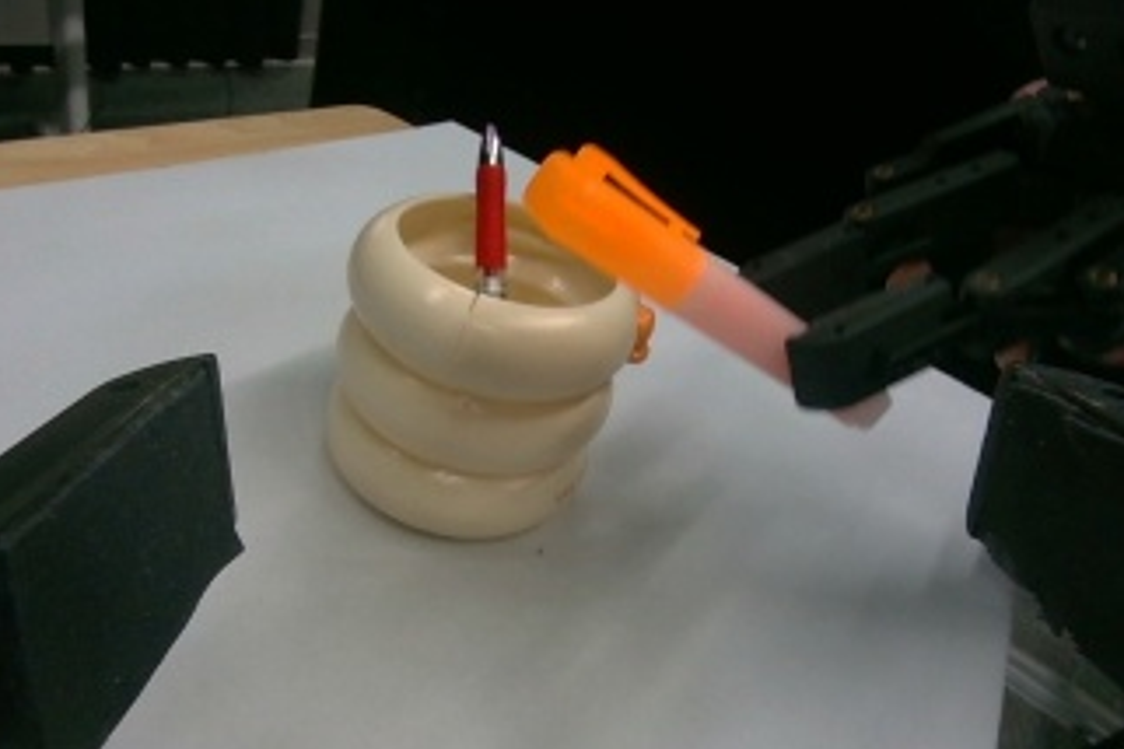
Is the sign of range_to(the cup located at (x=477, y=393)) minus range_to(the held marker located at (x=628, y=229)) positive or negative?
Positive.
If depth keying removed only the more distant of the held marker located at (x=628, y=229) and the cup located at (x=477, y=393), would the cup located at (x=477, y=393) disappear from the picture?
Yes.
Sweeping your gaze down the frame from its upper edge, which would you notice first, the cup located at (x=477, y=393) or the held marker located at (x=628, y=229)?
The held marker.
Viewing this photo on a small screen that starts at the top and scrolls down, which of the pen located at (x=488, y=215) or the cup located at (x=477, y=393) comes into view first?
The pen.
